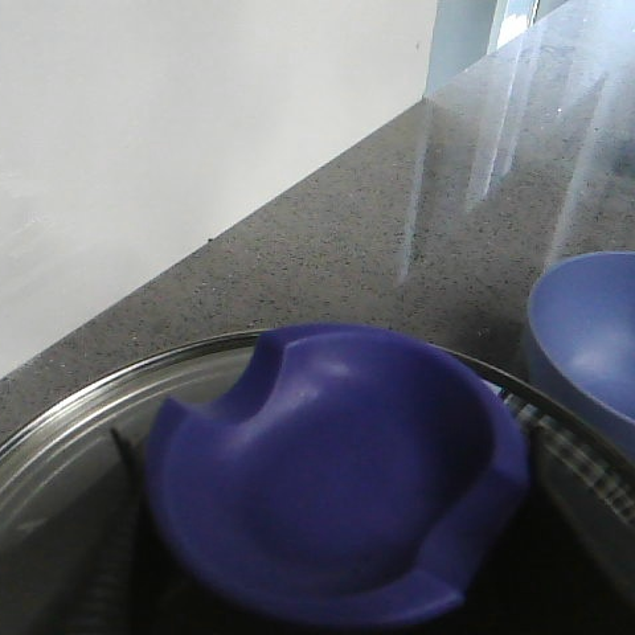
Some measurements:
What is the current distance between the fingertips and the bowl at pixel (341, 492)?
1.1 centimeters.
